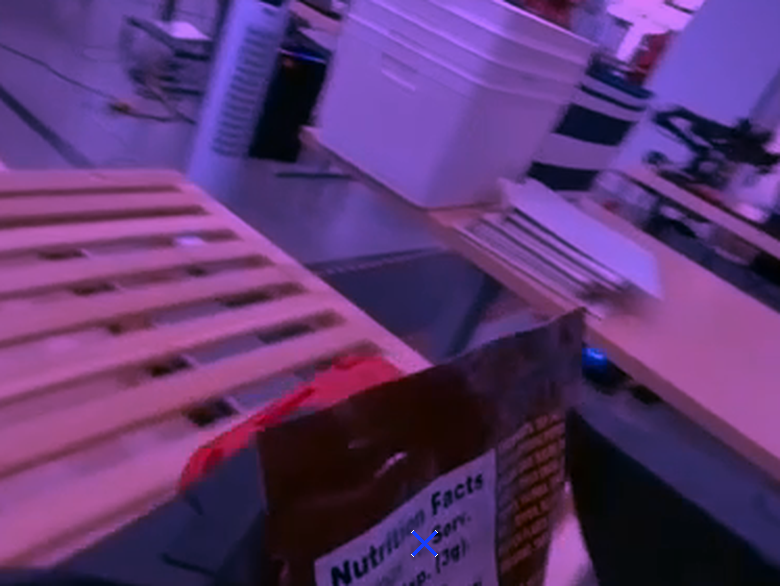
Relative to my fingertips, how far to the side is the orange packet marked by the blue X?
left by 4 mm
